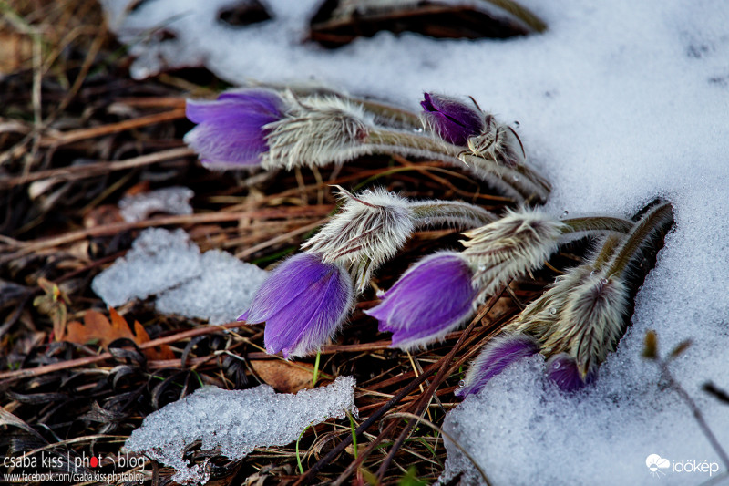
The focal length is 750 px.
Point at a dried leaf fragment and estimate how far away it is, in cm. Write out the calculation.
Pixel: (112, 333)
Edges: (68, 323), (171, 348)
Apparent span = √((171 - 68)² + (348 - 323)²) = 106 px
Physical span ≈ 4.6 cm
Depth = focal length × physical span / apparent span = 750 × 4.6 / 106 = 32.5 cm
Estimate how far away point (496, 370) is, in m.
0.262
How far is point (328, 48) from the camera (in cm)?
38.9
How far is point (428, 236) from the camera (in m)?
0.323
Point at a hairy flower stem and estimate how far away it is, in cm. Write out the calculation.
Pixel: (477, 166)
Edges: (370, 131), (549, 191)
Apparent span = √((549 - 370)² + (191 - 131)²) = 189 px
Physical span ≈ 7.7 cm
Depth = focal length × physical span / apparent span = 750 × 7.7 / 189 = 30.6 cm
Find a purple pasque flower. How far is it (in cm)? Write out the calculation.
Pixel: (301, 305)
Edges: (263, 341), (341, 267)
Apparent span = √((341 - 263)² + (341 - 267)²) = 108 px
Physical span ≈ 3.9 cm
Depth = focal length × physical span / apparent span = 750 × 3.9 / 108 = 27.1 cm
